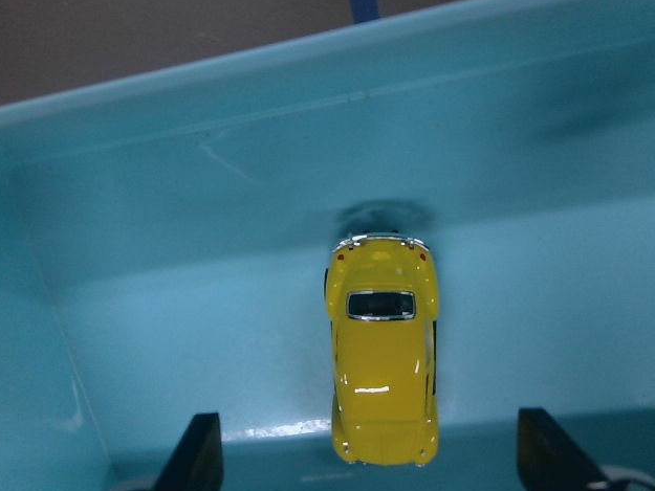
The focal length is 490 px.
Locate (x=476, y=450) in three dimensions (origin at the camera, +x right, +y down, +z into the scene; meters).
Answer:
(0.072, 0.099, 0.234)

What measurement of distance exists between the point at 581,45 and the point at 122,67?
18.2 cm

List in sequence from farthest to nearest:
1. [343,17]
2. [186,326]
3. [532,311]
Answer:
[186,326] → [532,311] → [343,17]

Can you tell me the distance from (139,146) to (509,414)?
0.676ft

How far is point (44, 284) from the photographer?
0.237 meters

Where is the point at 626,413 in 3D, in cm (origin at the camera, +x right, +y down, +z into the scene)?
(13.5, 7.6, 21.9)

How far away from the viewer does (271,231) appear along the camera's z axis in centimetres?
21.5

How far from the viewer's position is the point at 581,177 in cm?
19.3

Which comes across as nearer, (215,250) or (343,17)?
(343,17)

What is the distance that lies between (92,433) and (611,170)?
27.6cm

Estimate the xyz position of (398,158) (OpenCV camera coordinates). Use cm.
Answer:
(2.9, -3.5, 19.8)

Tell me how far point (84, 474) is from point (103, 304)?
0.297ft

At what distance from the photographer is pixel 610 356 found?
21.3 centimetres

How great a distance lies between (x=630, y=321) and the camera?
0.207 metres

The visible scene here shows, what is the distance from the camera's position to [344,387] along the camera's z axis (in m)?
0.193

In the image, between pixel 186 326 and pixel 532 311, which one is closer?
pixel 532 311

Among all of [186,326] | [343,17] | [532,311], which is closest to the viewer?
[343,17]

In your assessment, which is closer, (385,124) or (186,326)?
(385,124)

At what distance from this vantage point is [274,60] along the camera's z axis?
0.104 meters

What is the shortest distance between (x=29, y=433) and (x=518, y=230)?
234 millimetres

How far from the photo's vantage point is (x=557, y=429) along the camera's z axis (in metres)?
0.128

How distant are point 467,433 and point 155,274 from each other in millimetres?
166

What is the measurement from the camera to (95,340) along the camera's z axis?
0.244 meters
